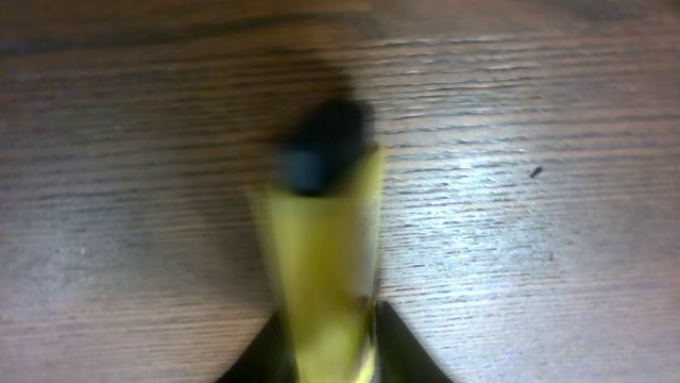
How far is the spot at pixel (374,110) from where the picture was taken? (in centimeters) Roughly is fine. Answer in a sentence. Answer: The spot at pixel (374,110) has a depth from the camera of 7 centimeters.
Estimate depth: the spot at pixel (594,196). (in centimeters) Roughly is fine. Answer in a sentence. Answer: The camera sees the spot at pixel (594,196) at a depth of 8 centimeters.
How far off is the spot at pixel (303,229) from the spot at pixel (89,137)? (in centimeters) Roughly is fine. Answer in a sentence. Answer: In the real scene, the spot at pixel (89,137) and the spot at pixel (303,229) are separated by 5 centimeters, point to point.
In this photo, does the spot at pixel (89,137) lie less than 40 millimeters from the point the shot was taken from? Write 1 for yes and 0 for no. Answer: 0
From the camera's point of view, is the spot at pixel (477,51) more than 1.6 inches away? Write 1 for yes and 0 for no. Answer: 1
